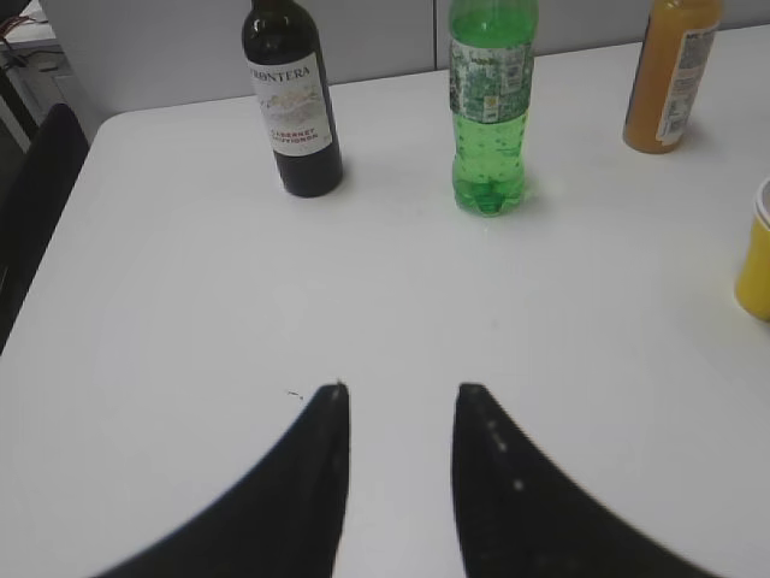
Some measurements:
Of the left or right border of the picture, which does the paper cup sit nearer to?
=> right
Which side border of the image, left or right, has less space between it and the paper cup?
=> right
